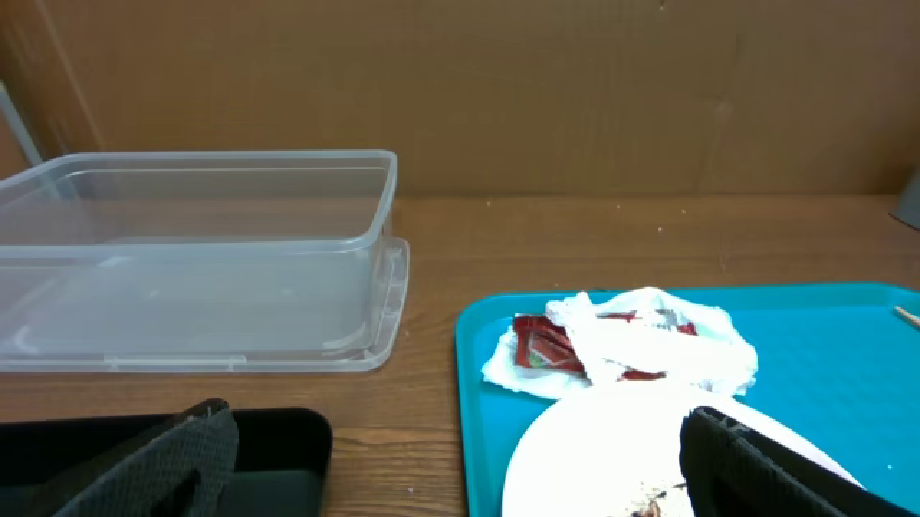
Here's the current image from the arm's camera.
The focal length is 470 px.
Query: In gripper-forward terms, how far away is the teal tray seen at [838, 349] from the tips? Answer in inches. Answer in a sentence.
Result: The along-axis distance from the fingertips to the teal tray seen at [838, 349] works out to 8.6 inches.
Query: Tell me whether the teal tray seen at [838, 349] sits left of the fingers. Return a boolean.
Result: false
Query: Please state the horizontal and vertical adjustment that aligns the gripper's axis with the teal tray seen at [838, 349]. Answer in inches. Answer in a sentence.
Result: The alignment correction needed for the teal tray seen at [838, 349] in the gripper's frame is 11.4 inches right and 5.7 inches down.
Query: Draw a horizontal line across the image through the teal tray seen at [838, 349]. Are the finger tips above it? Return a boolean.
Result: False.
